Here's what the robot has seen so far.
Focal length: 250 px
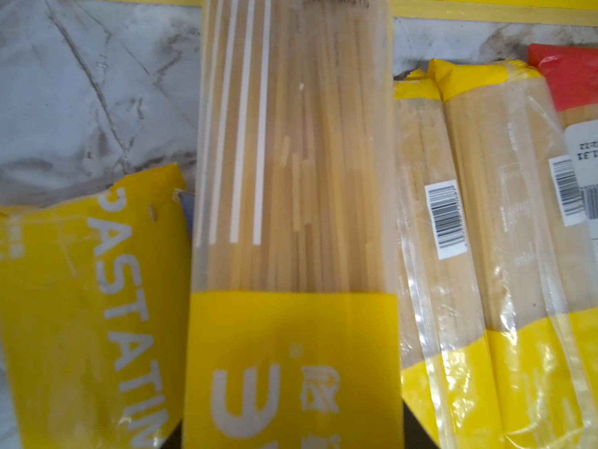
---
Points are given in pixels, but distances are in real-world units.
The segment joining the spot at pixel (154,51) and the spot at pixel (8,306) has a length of 13.1 centimetres.
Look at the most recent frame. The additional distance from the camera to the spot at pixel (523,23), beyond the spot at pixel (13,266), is 8.2 centimetres.
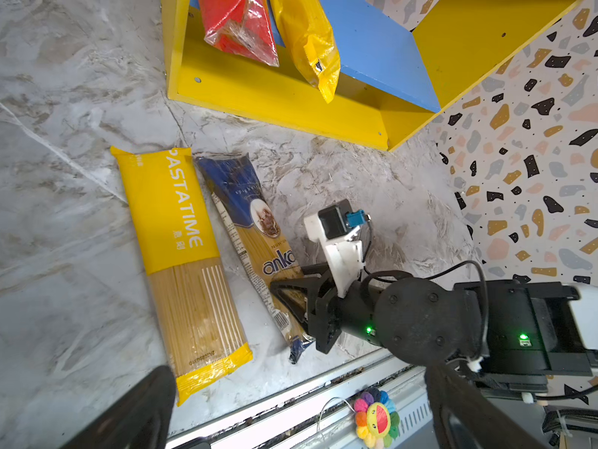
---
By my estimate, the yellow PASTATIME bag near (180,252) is 29.1 centimetres from the camera.
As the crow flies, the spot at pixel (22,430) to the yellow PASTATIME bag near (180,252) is 18.2 centimetres.
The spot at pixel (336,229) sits 25.5 centimetres from the camera.
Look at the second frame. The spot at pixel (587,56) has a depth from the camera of 59.9 centimetres.
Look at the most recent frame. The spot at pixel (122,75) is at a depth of 35.8 centimetres.
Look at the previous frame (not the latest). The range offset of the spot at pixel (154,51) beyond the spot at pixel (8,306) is 3.6 centimetres.
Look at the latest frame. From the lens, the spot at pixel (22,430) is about 20.5 centimetres away.
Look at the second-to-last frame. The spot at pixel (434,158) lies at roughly 14.1 centimetres from the camera.
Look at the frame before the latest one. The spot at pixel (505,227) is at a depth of 14.2 centimetres.
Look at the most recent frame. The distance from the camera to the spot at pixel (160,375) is 8.5 centimetres.
